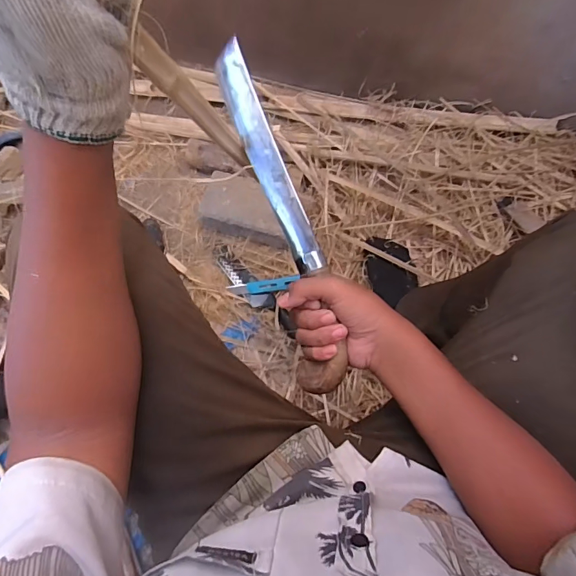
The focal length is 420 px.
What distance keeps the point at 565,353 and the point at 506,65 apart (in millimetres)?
619

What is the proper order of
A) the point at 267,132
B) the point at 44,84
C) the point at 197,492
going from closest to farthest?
the point at 44,84, the point at 197,492, the point at 267,132

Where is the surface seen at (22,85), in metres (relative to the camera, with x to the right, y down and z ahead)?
(-0.131, -0.100, 0.209)

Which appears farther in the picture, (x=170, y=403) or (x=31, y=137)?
(x=170, y=403)

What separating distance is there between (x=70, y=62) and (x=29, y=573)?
25.6cm

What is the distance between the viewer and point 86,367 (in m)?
0.290

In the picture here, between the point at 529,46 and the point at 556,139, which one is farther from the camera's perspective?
the point at 556,139

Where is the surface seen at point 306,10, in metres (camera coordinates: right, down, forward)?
(0.033, -0.492, 0.748)

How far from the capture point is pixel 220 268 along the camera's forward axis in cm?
82.6

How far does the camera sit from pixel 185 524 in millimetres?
352

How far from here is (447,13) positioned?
68.6cm

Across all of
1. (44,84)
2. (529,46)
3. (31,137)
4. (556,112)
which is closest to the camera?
(44,84)

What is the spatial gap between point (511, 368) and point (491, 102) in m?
0.671

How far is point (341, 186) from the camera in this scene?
843mm

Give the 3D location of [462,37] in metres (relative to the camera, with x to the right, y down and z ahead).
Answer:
(0.297, -0.425, 0.718)

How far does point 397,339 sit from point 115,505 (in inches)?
10.13

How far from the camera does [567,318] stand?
37.6 cm

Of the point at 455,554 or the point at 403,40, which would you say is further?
the point at 403,40

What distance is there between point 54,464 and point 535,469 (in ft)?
1.144

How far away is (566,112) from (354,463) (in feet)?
2.752

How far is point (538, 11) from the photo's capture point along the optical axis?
0.668 metres

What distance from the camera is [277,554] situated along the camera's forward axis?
9.88 inches

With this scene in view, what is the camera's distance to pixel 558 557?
0.947 feet
